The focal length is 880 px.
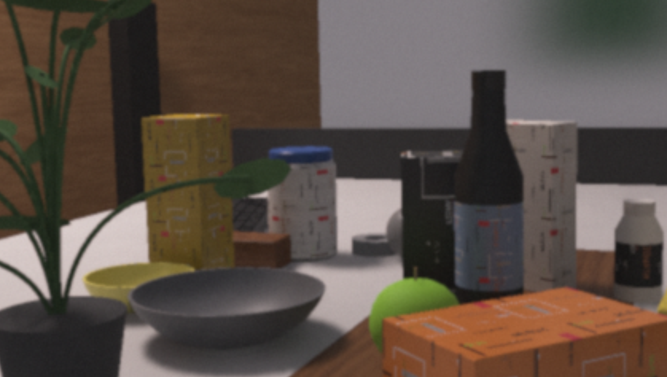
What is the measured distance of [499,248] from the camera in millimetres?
765

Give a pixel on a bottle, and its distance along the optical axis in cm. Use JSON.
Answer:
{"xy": [639, 253], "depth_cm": 86.9}

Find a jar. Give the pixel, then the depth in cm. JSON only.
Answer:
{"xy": [306, 202], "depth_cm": 107.4}

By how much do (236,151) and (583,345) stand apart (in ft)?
4.905

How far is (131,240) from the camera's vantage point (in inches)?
49.43

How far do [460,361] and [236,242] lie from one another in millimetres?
532

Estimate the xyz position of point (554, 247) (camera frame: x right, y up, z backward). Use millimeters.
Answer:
(224, -60, -902)

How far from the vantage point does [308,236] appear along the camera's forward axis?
1.079 meters

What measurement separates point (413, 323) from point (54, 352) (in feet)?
0.800

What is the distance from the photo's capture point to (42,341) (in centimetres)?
53.1

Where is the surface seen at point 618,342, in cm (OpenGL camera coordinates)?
(19.1, -10.4, -60.0)

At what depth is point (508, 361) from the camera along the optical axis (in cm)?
55.6

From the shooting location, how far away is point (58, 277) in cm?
56.7

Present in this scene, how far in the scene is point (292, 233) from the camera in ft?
3.543

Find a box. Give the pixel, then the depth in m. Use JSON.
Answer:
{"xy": [193, 210], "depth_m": 0.929}

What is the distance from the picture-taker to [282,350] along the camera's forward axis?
74.4 cm

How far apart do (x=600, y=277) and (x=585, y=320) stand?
0.377m
